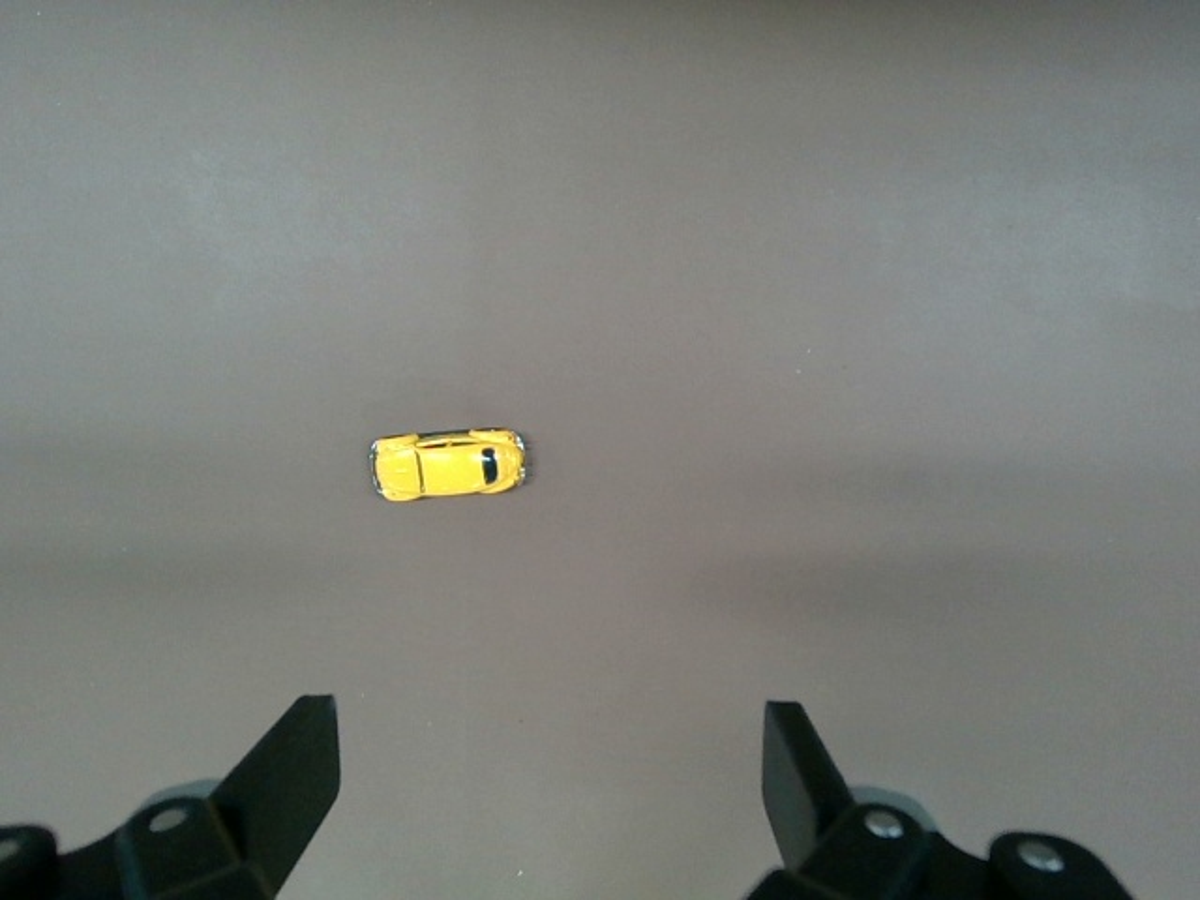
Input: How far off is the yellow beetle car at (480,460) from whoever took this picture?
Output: About 506 mm
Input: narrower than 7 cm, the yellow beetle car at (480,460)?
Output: Yes
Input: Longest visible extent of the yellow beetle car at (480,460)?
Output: About 110 mm
